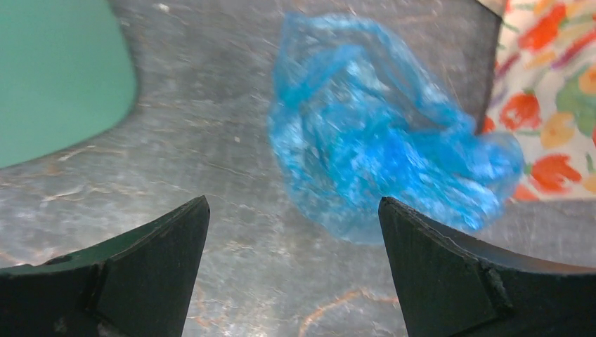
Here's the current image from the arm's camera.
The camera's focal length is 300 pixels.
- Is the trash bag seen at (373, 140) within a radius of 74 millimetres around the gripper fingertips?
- no
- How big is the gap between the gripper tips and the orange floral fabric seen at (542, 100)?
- 238 millimetres
